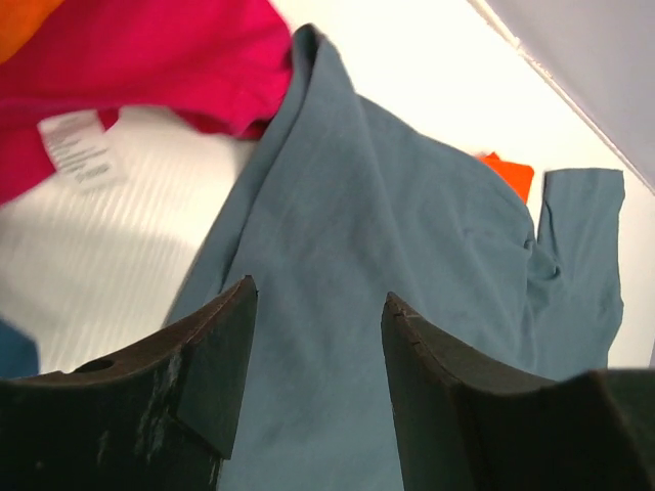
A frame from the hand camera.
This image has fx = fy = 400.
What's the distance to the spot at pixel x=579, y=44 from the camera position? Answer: About 385 mm from the camera.
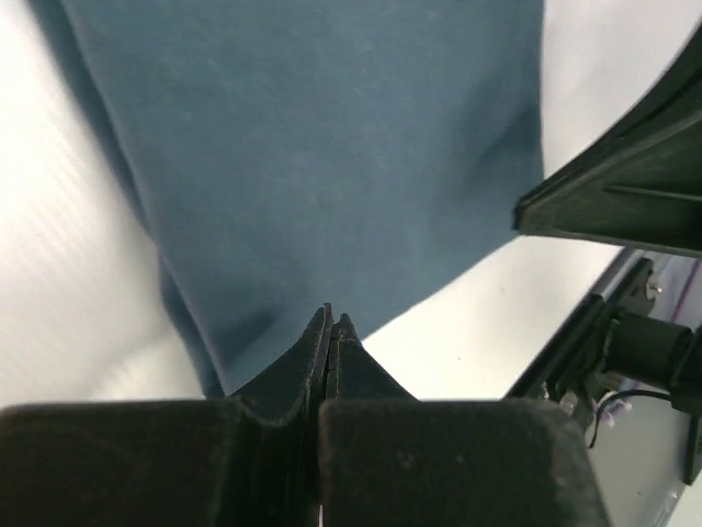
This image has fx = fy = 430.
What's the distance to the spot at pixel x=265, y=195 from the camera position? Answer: About 179 mm from the camera.
